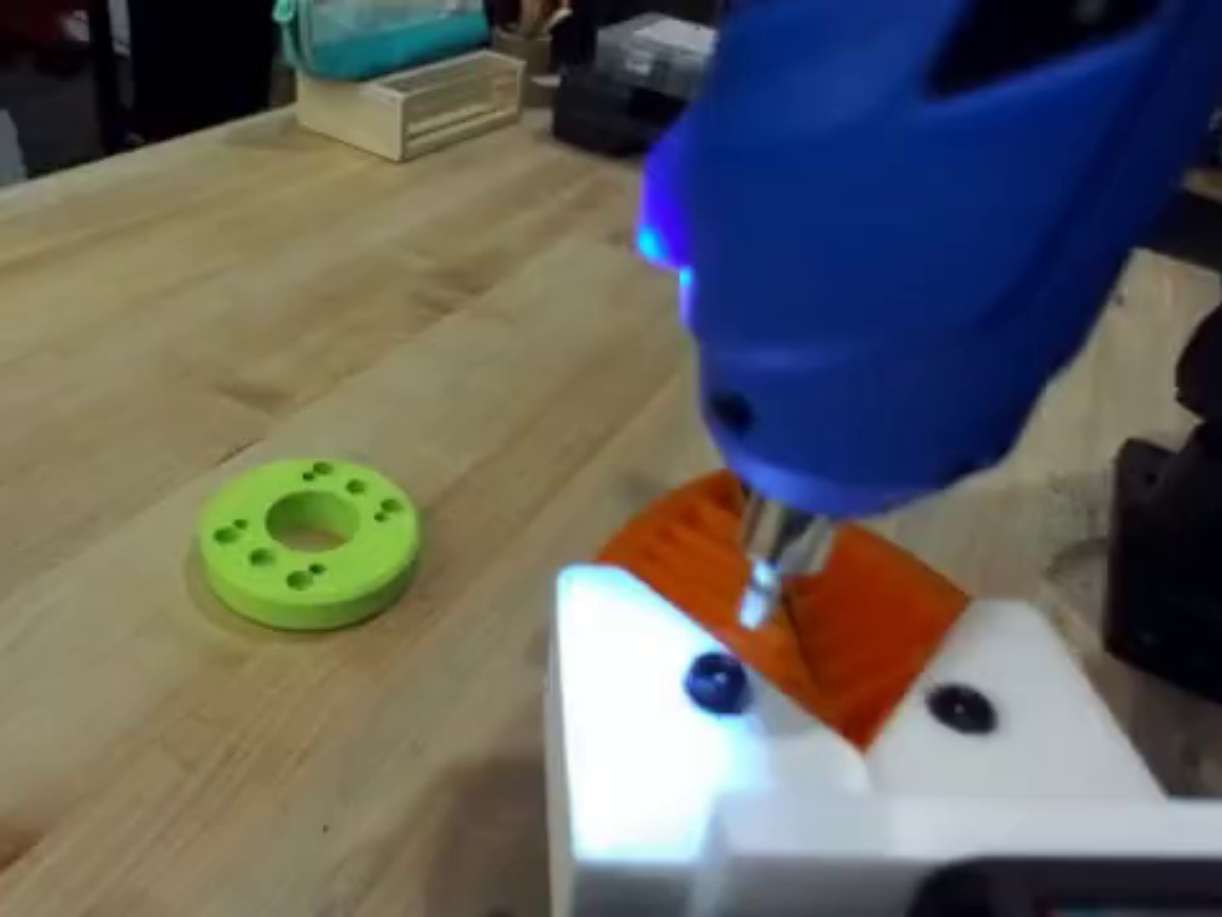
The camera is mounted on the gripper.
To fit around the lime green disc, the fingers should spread 8.6 centimeters.
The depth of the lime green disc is 39.9 centimeters.
